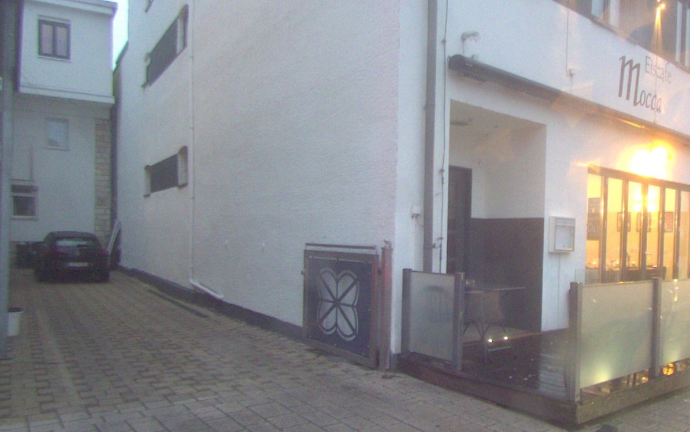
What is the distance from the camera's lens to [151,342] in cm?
778

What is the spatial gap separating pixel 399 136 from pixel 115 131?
812 inches

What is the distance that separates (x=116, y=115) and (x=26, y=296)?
12222 millimetres

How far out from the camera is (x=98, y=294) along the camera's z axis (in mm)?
14466

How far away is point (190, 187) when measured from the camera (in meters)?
13.4

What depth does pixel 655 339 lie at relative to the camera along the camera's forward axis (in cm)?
507

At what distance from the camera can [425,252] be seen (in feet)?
20.4

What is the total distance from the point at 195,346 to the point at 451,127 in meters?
4.45

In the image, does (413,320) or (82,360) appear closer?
(413,320)

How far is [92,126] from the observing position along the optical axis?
23.9m

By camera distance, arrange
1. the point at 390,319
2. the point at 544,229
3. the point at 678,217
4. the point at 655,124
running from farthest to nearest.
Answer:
the point at 678,217 → the point at 655,124 → the point at 544,229 → the point at 390,319

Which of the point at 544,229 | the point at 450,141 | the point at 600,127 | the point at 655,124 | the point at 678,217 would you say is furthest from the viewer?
the point at 678,217

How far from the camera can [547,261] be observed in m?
7.64

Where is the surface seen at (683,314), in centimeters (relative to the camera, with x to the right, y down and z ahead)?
(349, 97, 550)

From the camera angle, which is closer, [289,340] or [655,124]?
[289,340]

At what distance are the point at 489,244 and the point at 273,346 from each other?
134 inches

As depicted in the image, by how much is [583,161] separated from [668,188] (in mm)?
5131

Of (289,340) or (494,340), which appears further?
(289,340)

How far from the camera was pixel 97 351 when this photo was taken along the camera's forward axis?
7.21 m

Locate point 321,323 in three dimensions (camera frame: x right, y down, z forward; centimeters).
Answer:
(-29, 132, 734)

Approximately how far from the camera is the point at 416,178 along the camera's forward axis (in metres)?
6.21

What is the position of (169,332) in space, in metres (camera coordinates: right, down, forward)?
(-2.56, 1.66, 8.80)

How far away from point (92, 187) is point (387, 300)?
2060cm
